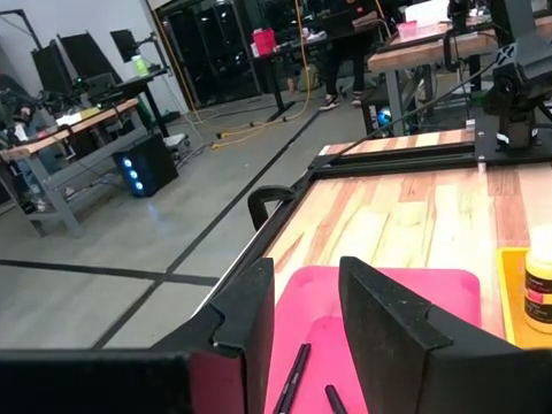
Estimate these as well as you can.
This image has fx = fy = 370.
Looking at the point at x=550, y=236 and the point at x=2, y=130, what sits nearer the lens is the point at x=550, y=236.
The 3D distance between the yellow bottle at pixel x=547, y=285 and the point at x=248, y=77 comes to 566 cm.
A straight line from the point at x=4, y=130 to the point at x=368, y=24 would be 333 cm long.
Looking at the point at x=368, y=24 and the yellow bottle at pixel x=547, y=285, the camera sits closer to the yellow bottle at pixel x=547, y=285.
